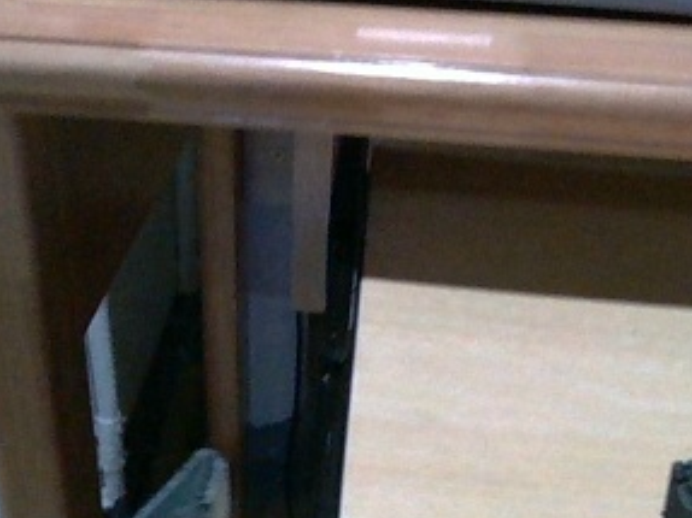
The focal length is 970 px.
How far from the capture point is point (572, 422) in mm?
283

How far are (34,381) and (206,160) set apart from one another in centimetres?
48.0

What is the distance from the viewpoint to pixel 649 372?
0.31 meters

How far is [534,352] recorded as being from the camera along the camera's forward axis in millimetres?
312

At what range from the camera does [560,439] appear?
0.906 feet

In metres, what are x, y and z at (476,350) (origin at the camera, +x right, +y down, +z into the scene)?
(0.042, 0.030, 0.312)

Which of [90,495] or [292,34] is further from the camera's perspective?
[90,495]

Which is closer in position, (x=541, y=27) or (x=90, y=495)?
(x=541, y=27)

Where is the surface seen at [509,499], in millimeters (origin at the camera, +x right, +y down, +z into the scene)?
(44, 64, 253)

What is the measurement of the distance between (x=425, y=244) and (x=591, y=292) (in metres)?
0.07

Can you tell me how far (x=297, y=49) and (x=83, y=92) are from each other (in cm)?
7.0

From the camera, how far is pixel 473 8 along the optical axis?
35.8 centimetres

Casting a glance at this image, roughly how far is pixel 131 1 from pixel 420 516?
212mm

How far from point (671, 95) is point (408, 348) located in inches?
4.52

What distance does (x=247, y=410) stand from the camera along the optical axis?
1046mm

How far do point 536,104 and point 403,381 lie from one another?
9.7 centimetres

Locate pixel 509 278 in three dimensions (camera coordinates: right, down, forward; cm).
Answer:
(6.0, 0.7, 35.2)

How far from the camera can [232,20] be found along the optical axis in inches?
13.15

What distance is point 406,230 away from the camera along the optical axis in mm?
378

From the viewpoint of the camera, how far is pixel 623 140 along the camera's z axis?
1.012ft
